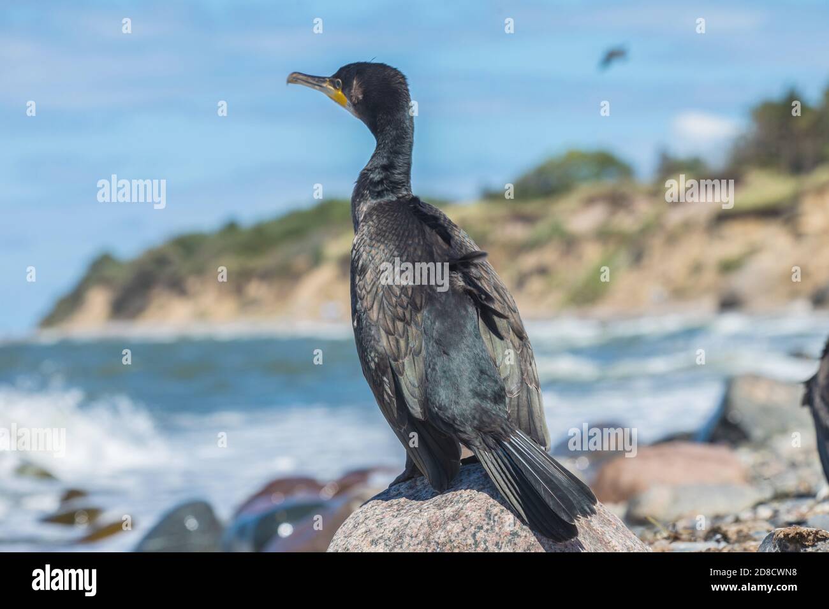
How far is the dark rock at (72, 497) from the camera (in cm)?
1221.9
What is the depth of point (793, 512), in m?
6.418
